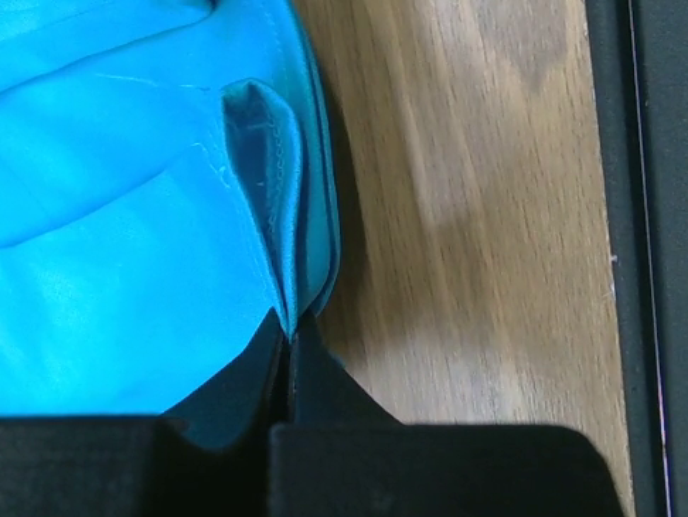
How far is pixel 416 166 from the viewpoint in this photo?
17.3 centimetres

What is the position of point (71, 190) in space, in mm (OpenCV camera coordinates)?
(-113, -28, 222)

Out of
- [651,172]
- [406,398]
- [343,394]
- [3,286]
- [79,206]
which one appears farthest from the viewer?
[3,286]

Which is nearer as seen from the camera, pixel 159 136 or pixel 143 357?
pixel 159 136

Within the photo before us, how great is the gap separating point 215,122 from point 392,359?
0.102 m

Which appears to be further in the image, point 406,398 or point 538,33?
point 406,398

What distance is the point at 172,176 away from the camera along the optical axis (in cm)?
20.3

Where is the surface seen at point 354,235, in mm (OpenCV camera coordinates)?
(3, -8, 186)

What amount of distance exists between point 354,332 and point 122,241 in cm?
10.0

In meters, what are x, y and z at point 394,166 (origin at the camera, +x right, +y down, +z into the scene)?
(0.016, -0.029, 0.176)

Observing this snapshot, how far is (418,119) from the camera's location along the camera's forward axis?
17.0 cm

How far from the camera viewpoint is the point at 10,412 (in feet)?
0.876

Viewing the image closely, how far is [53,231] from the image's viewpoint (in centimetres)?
23.0

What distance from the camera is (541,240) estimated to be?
164mm

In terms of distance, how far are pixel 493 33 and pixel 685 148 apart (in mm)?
59

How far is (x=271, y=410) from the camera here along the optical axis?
0.267 ft

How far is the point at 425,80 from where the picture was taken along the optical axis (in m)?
0.167

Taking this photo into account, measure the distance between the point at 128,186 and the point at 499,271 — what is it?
14.1 centimetres

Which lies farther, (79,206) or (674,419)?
(79,206)

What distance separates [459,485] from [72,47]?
0.228m

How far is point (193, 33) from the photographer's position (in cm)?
18.9

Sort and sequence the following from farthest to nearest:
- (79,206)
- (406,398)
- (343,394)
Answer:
(79,206) → (406,398) → (343,394)

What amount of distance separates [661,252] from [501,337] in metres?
0.050
